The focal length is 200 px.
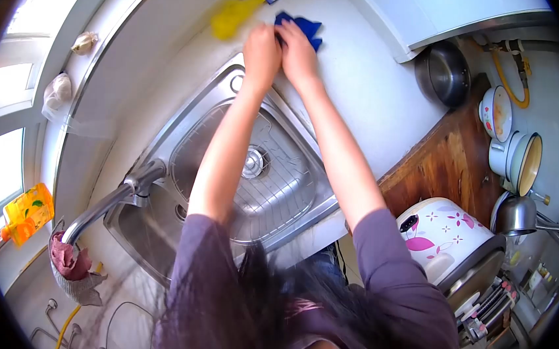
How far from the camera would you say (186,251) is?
0.204 m

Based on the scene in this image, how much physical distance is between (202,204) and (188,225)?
32 mm

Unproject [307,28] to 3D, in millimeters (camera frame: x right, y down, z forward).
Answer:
(55, -290, 322)

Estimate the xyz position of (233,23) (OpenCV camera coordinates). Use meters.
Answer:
(-0.093, -0.299, 0.311)

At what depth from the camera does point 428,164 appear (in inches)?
13.83

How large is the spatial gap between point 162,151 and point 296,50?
37.2 cm

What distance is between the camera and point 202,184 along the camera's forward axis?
0.244 metres

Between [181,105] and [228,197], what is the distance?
0.263 meters

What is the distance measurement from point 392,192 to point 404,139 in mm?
129

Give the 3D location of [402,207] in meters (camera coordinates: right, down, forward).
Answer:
(0.272, 0.077, 0.386)

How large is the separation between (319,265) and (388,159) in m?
0.339

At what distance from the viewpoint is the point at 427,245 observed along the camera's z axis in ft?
0.847

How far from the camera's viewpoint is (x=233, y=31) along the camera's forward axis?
322 mm

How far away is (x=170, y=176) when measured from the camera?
0.448 meters

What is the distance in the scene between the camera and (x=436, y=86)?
12.89 inches

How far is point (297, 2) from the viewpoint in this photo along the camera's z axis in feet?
0.983

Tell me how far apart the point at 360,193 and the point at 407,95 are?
11.19 inches

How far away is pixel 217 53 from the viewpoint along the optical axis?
1.122 ft

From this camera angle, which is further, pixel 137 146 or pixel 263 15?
pixel 137 146
